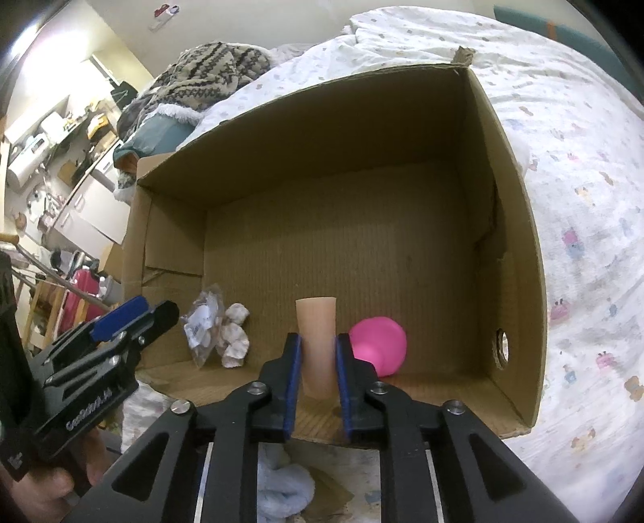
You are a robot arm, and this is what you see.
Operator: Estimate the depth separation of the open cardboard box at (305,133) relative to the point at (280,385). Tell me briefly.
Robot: 0.068 m, approximately.
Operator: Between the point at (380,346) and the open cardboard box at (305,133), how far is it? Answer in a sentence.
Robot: My estimate is 0.154 m.
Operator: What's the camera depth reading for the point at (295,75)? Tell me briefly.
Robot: Maybe 0.582 m.
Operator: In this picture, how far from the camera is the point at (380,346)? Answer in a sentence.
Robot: The point at (380,346) sits about 0.156 m away.
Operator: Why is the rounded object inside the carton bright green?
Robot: It isn't green; the rounded object in the carton is pink.
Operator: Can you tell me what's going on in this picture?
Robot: A black gripper with blue-edged fingers reaches into an open cardboard box holding a few small items, with a patterned white fabric beside it and a cluttered room behind.
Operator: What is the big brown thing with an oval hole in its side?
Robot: It's an open cardboard box.
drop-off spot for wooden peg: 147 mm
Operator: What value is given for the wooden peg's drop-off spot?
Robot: 147 mm
